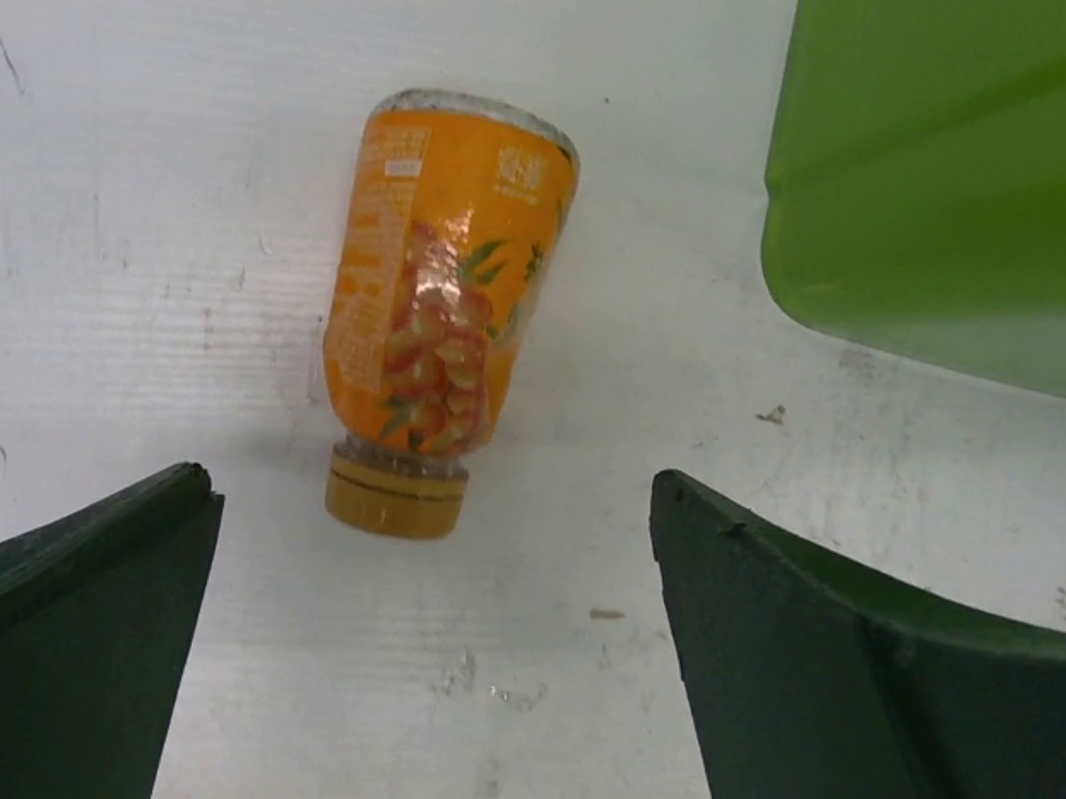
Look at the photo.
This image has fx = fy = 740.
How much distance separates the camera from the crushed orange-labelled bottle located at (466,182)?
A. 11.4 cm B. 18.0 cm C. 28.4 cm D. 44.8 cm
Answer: B
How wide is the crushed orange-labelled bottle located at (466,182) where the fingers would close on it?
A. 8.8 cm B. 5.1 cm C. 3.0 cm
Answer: B
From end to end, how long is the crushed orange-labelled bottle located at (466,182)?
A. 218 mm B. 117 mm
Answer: B
